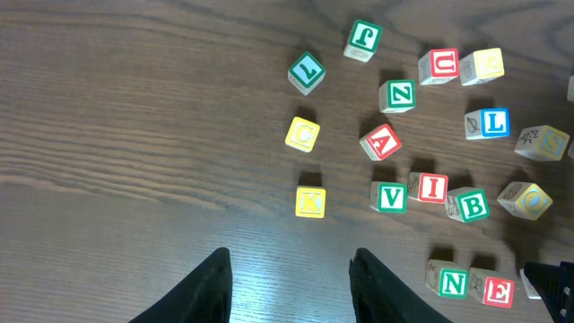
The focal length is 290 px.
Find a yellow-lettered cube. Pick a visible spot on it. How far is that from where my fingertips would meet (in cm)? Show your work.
Where the fingertips would meet: at (286, 265), depth ≈ 9.5 cm
Yellow-lettered cube: at (311, 196), depth ≈ 30.7 cm
Forward = object depth - fingertip depth = 30.7 - 9.5 = 21.2 cm
Right of the fingertips ≈ 2.5 cm
Down from the fingertips ≈ 0.2 cm
Straight-line distance = √(forward² + right² + down²) = √(21.2² + 2.5² + 0.2²) = 21.3 cm
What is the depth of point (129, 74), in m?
0.340
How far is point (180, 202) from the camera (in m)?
0.337
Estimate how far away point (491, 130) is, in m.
0.308
